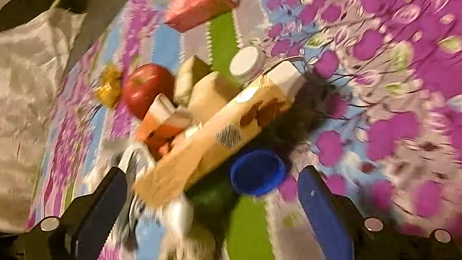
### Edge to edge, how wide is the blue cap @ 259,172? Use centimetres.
4.2 centimetres

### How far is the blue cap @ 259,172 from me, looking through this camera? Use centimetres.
19.0 centimetres

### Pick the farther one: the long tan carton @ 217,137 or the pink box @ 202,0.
the pink box

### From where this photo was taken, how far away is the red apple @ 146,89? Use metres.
0.328 metres

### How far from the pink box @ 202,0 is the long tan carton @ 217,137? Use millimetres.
252 millimetres

